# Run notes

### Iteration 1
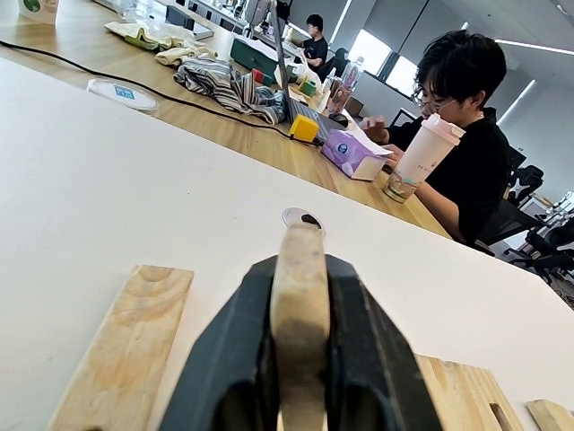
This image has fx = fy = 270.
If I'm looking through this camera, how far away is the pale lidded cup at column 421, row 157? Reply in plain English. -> The depth of the pale lidded cup at column 421, row 157 is 58.4 centimetres.
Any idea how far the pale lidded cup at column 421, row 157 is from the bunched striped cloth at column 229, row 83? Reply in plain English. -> The actual distance between the pale lidded cup at column 421, row 157 and the bunched striped cloth at column 229, row 83 is close to 45.4 centimetres.

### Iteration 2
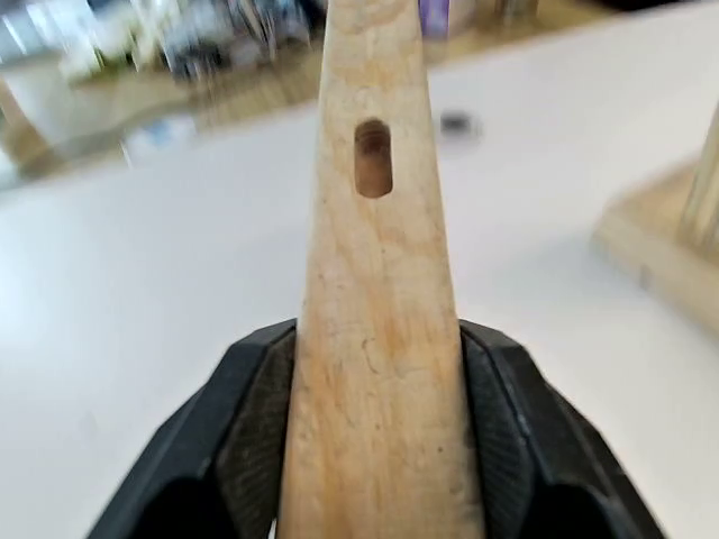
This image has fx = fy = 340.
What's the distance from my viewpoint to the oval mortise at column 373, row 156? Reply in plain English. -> The z-distance from the camera to the oval mortise at column 373, row 156 is 10.9 centimetres.
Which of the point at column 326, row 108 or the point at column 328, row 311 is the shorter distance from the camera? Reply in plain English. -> From the camera's viewpoint, the closer of the point at column 326, row 108 and the point at column 328, row 311 is the point at column 328, row 311.
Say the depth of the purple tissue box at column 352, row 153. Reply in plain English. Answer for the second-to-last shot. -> As far as I can tell, the purple tissue box at column 352, row 153 is 61.8 centimetres from the camera.
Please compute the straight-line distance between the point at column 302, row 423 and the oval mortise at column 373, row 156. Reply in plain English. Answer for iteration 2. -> The estimated distance from the oval mortise at column 373, row 156 to the point at column 302, row 423 is 8.3 centimetres.
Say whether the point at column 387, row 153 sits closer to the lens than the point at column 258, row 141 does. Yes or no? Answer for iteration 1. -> no
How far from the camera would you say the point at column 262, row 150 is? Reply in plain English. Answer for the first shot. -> The z-distance from the camera to the point at column 262, row 150 is 52.2 centimetres.
